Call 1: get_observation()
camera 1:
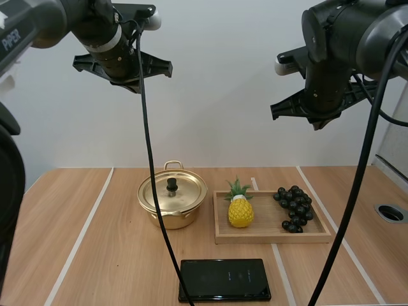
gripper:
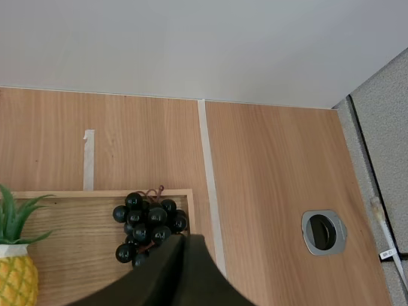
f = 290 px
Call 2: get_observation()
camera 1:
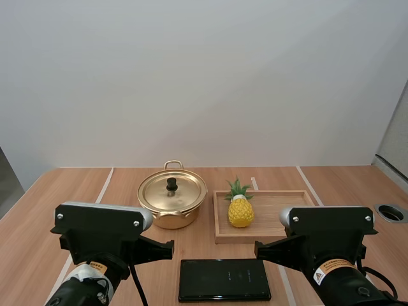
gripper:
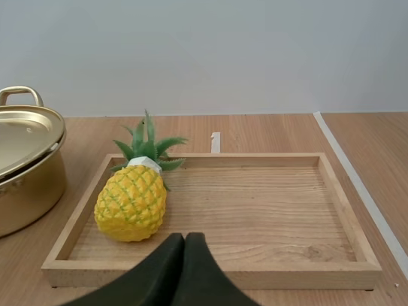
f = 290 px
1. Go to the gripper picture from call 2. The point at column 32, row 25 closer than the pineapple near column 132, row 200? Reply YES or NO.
NO.
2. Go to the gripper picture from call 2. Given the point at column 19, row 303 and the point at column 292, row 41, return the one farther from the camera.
The point at column 292, row 41.
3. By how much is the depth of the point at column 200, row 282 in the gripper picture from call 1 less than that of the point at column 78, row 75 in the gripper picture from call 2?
39.1 centimetres.
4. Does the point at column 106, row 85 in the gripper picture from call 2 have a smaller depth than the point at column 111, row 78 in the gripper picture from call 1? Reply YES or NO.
NO.
